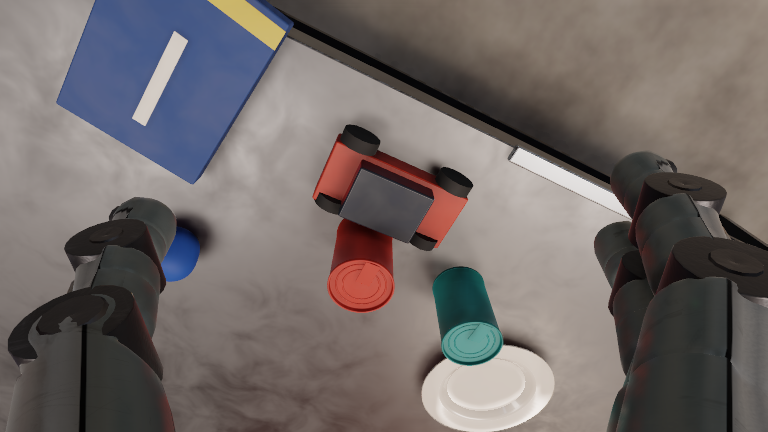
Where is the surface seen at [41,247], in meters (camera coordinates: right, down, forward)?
(-0.383, 0.035, 0.462)

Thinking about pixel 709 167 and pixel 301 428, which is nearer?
pixel 301 428

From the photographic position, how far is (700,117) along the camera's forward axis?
49.06 inches

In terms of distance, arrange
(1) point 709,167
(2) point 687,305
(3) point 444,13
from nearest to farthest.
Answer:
(2) point 687,305 < (3) point 444,13 < (1) point 709,167

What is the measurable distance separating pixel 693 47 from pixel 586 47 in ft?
0.98

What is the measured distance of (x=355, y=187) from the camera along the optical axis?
1.223 ft

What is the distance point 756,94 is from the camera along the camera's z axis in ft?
3.98

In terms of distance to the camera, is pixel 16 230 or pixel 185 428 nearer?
pixel 16 230

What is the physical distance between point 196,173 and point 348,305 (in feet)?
0.63

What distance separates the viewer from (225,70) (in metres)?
0.35

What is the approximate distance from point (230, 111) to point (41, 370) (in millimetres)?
331

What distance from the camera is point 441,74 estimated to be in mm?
1184

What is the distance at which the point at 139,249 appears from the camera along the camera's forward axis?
0.342ft

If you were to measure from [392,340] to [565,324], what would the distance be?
219 millimetres

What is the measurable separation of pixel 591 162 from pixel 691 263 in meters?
1.40

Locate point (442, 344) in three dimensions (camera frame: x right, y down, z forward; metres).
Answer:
(0.058, 0.128, 0.412)

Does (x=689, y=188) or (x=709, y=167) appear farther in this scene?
(x=709, y=167)

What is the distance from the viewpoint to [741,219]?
4.664ft

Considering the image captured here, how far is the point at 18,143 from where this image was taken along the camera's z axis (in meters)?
0.40

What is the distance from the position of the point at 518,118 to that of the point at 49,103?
1.14 m

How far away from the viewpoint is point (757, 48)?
1.15m

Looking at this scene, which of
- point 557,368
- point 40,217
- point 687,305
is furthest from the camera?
point 557,368

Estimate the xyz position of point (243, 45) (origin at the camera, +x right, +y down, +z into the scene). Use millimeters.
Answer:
(-115, -140, 338)
